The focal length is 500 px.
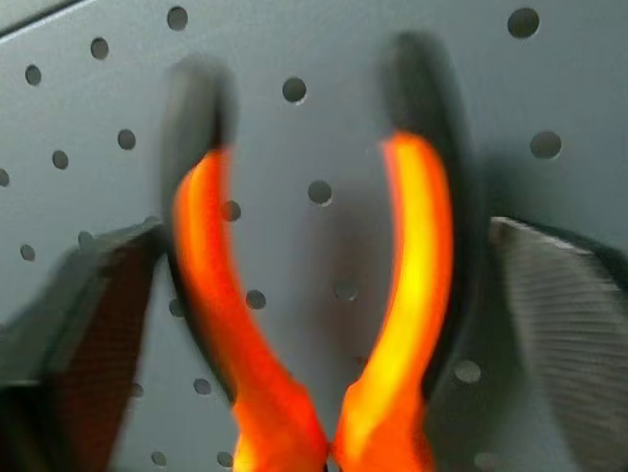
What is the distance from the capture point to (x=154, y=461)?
0.609 ft

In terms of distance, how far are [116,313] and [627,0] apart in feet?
0.42

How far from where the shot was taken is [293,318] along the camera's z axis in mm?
156

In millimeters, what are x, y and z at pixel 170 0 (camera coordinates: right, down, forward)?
(-42, -70, 140)

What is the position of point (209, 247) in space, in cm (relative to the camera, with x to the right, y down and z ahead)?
(-1.8, 0.2, 8.6)

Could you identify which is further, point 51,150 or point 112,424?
point 51,150

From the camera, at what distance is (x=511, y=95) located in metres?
0.12

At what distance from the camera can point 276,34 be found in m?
0.14

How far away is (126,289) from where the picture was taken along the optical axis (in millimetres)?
77

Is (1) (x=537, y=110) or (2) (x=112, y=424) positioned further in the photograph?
(1) (x=537, y=110)

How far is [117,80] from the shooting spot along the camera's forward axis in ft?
0.50

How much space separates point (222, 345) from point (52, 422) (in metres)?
0.03

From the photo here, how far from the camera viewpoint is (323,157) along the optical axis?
0.464ft

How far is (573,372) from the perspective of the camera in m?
0.08

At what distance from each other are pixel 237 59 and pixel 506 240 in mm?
89

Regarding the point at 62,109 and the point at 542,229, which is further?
the point at 62,109

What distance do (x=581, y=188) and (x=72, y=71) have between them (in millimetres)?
155
